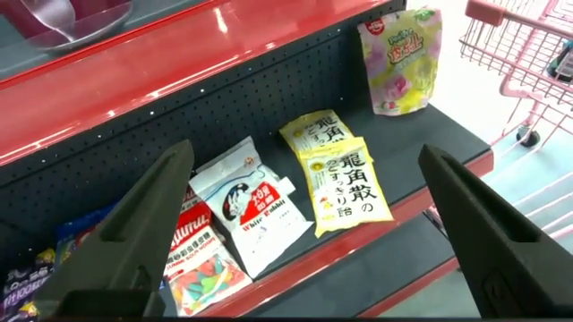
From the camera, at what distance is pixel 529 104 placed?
1013 mm

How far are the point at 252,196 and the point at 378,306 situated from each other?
1.686ft

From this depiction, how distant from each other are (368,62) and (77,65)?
21.12 inches

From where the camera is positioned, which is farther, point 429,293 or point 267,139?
point 429,293

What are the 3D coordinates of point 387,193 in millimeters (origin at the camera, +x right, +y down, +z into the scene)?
(185, 48, 532)

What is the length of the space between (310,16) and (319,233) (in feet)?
1.226

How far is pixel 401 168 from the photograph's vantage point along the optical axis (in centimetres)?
56.2

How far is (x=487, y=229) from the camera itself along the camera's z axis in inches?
3.27

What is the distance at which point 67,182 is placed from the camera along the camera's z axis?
1.767 ft

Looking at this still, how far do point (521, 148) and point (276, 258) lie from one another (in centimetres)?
113.1

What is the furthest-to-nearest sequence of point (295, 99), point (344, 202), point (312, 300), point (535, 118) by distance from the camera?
point (535, 118)
point (312, 300)
point (295, 99)
point (344, 202)

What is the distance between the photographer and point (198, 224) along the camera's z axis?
503mm

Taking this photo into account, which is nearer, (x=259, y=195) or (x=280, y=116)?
(x=259, y=195)

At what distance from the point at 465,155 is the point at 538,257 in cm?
55.9

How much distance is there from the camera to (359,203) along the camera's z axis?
0.504 m

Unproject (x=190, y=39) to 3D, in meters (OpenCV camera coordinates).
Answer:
(-0.058, -0.078, 0.179)

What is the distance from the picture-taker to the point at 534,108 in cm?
96.4

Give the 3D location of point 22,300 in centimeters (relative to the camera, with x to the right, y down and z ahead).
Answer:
(-46.2, 23.4, 51.8)

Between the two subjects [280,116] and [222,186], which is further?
[280,116]

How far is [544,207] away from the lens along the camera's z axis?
3.180ft

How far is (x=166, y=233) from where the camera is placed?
97mm

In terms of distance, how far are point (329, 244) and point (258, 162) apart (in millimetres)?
203

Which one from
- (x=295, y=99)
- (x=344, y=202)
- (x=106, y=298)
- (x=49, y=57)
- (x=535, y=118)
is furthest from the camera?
(x=535, y=118)
